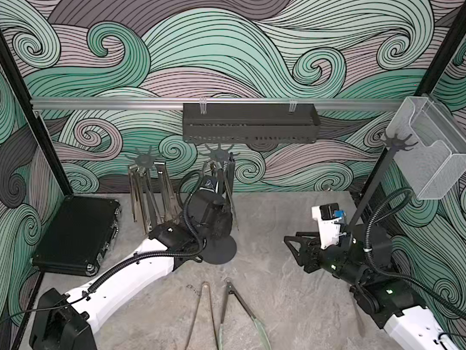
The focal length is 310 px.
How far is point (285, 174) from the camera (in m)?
1.22
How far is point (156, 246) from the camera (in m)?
0.55
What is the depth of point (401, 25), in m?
0.81
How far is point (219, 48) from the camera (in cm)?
86.6
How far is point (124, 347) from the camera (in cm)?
86.2
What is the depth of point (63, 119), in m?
1.03
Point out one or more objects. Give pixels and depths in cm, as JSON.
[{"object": "black tipped tongs", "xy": [230, 164], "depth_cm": 78.2}, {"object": "steel tongs", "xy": [137, 172], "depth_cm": 73.2}, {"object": "aluminium rail", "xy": [39, 105], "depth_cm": 96.5}, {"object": "green tipped tongs", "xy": [229, 287], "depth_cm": 96.4}]
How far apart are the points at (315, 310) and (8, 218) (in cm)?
94.1
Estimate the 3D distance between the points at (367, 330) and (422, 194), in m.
0.40
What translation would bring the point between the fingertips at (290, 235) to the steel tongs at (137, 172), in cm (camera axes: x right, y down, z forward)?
-36.3, -15.0, -1.5
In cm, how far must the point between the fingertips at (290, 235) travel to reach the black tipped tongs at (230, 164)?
22.8
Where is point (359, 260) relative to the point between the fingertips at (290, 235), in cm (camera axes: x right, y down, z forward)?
7.8, 3.6, -17.8
